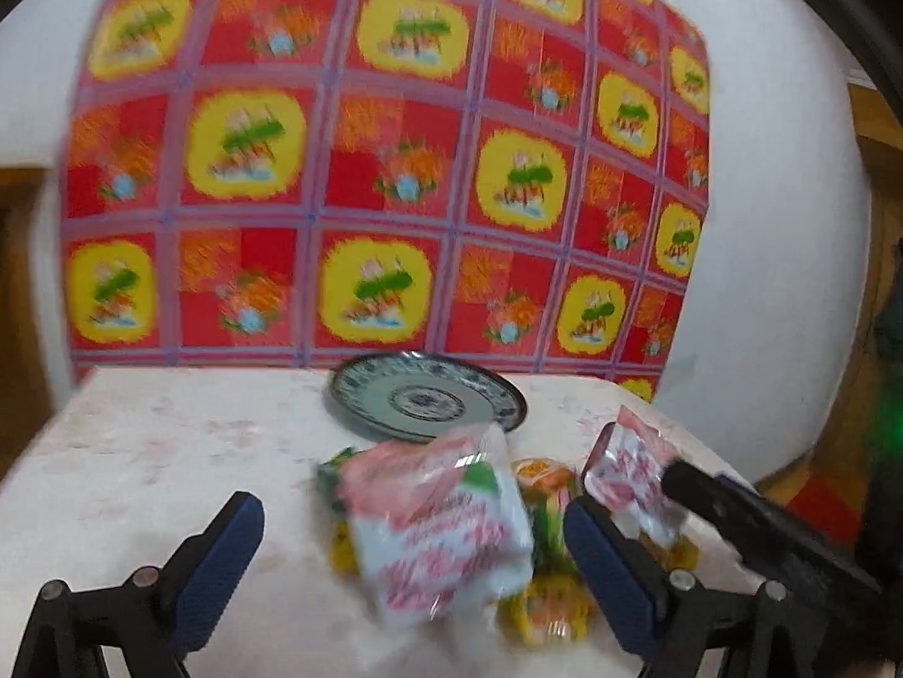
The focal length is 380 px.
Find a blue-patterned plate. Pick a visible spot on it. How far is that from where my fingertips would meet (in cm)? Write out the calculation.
Where the fingertips would meet: pixel (411, 486), depth ≈ 13.1 cm
Blue-patterned plate: pixel (407, 394), depth ≈ 34.7 cm
Forward = object depth − fingertip depth = 34.7 − 13.1 = 21.6 cm
Right of the fingertips ≈ -0.3 cm
Down from the fingertips ≈ -2.8 cm
Distance = √(forward² + right² + down²) = √(21.6² + (-0.3)² + (-2.8)²) = 21.8 cm
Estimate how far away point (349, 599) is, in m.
0.16
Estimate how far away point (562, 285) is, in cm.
44.6
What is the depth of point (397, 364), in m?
0.39
